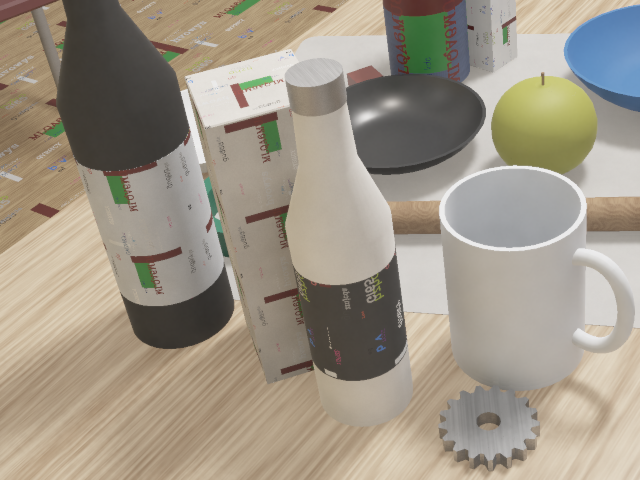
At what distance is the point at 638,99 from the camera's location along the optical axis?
32.27 inches

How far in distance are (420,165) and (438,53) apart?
15.3cm

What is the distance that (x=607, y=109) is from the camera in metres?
0.88

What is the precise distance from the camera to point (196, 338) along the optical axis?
717 mm

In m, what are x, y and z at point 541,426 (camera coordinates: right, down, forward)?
(0.133, 0.112, 0.617)

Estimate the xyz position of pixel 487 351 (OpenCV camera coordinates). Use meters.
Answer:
(0.102, 0.068, 0.630)

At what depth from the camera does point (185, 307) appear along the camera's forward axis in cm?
69.9

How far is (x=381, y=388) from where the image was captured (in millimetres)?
620

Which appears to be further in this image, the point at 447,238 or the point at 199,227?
the point at 199,227

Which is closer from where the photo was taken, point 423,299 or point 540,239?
point 540,239

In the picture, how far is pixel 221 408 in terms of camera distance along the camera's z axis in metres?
0.67

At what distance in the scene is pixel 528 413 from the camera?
614mm

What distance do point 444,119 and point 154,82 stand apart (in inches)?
13.72

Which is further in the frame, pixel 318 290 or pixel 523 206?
pixel 523 206

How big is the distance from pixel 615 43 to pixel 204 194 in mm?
453

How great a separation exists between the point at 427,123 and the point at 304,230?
1.216ft

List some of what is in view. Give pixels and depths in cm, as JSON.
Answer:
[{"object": "gear", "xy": [496, 441], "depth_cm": 60.0}, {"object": "bottle", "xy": [344, 258], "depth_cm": 55.7}]

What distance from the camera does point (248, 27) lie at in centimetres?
277.3
